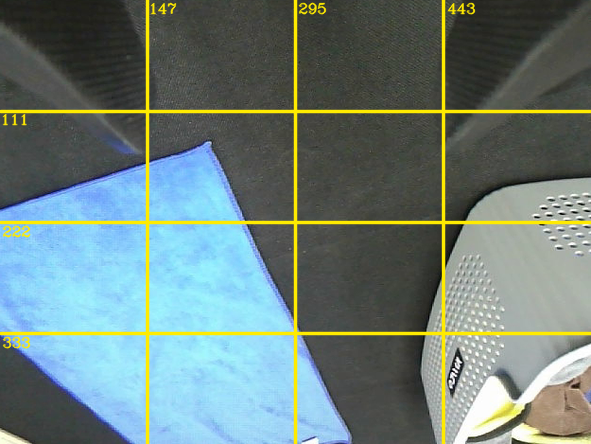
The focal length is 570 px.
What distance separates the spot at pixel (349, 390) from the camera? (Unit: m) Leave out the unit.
0.559
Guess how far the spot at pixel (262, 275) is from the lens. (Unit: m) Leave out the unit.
0.426
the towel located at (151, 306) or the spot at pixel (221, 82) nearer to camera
spot at pixel (221, 82)
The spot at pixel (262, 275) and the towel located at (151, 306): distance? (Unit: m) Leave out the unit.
0.092
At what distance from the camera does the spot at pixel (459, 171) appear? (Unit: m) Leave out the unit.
0.378
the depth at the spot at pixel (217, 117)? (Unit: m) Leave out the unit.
0.338
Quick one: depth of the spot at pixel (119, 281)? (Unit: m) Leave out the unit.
0.422
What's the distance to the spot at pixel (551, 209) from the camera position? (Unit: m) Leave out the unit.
0.361
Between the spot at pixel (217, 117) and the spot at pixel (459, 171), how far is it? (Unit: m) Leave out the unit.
0.161
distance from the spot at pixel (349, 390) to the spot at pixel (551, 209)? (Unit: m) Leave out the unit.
0.282
